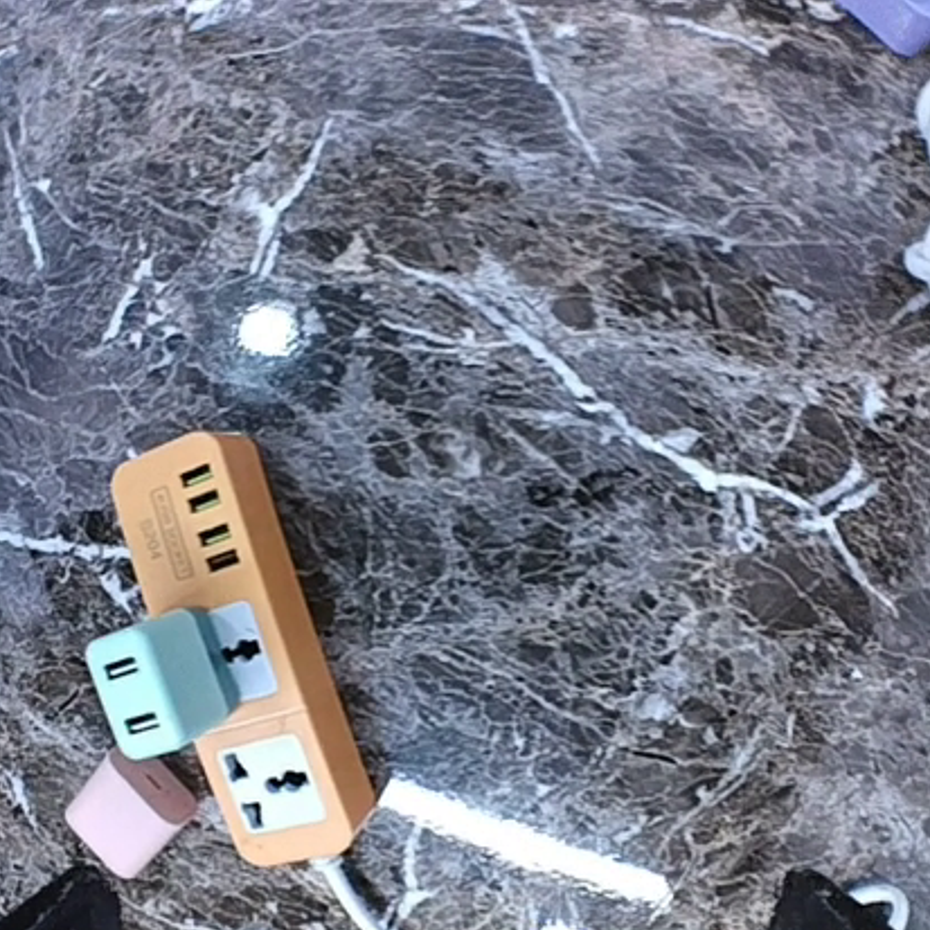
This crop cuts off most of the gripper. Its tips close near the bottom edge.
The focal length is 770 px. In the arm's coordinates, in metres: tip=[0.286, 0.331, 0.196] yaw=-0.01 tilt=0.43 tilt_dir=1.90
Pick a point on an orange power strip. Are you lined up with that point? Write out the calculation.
Orange power strip: at (192, 498)
Spot straight below the gripper: (527, 657)
Error right in the image: about -0.115 m
Error up in the image: about 0.058 m
Image right, in the arm's axes = (cos(yaw), sin(yaw)) = (cos(-0.01), sin(-0.01)) = (1.000, -0.010)
Image up, in the arm's axes = (-sin(yaw), cos(yaw)) = (0.010, 1.000)
Move = error right * image right + error up * image up = -0.115 * (1.000, -0.010) + 0.058 * (0.010, 1.000) = (-0.114, 0.059) m
Goal = tip + move = (0.286, 0.331) + (-0.114, 0.059) = (0.172, 0.390) m
Length of the move = sqrt((-0.114)^2 + 0.059^2) = 0.128 m
Lined up (within 0.02 m)? 0.128 >= 0.02, so no
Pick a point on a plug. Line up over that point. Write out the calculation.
Plug: at (163, 678)
Spot straight below the gripper: (527, 657)
Error right in the image: about -0.104 m
Error up in the image: about 0.004 m
Image right, in the arm's axes = (cos(yaw), sin(yaw)) = (cos(-0.01), sin(-0.01)) = (1.000, -0.010)
Image up, in the arm's axes = (-sin(yaw), cos(yaw)) = (0.010, 1.000)
Move = error right * image right + error up * image up = -0.104 * (1.000, -0.010) + 0.004 * (0.010, 1.000) = (-0.104, 0.005) m
Goal = tip + move = (0.286, 0.331) + (-0.104, 0.005) = (0.182, 0.336) m
Length of the move = sqrt((-0.104)^2 + 0.005^2) = 0.104 m
Lined up to begin with (within 0.02 m)? 0.104 >= 0.02, so no
